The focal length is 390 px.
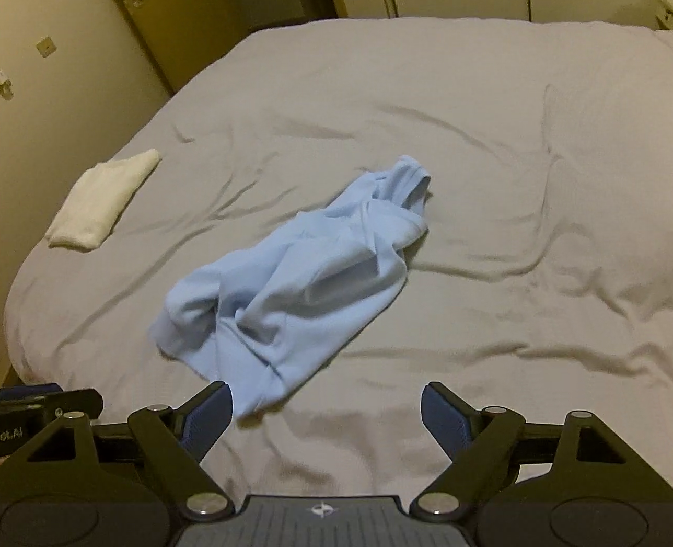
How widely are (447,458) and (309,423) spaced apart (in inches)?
6.29

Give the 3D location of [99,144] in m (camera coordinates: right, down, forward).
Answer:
(-1.232, -0.697, 1.703)

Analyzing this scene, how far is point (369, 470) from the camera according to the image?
1.237 ft

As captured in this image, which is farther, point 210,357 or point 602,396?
point 210,357

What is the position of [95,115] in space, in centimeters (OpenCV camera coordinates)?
(-123.4, -84.4, 163.6)

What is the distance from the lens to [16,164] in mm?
1307

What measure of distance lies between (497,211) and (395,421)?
356 mm

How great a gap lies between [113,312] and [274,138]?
19.61 inches

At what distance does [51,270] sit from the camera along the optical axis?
2.545 ft

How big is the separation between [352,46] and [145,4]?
1399 millimetres

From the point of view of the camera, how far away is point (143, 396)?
511 millimetres

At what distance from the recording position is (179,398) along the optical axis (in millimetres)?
495

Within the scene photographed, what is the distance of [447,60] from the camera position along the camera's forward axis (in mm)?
866

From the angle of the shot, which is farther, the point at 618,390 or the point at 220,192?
the point at 220,192

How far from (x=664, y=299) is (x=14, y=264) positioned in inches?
86.94

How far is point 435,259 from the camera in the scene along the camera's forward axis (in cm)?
54.5

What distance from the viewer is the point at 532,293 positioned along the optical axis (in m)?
0.474

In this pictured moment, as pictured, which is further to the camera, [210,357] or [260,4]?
[260,4]

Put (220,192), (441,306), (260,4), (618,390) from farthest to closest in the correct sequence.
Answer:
(260,4)
(220,192)
(441,306)
(618,390)

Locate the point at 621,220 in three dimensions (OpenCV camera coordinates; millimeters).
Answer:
(403, -84, 448)

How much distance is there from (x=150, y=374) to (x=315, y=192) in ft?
1.358

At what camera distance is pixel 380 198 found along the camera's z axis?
2.061 feet

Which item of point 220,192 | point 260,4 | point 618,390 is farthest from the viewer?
point 260,4
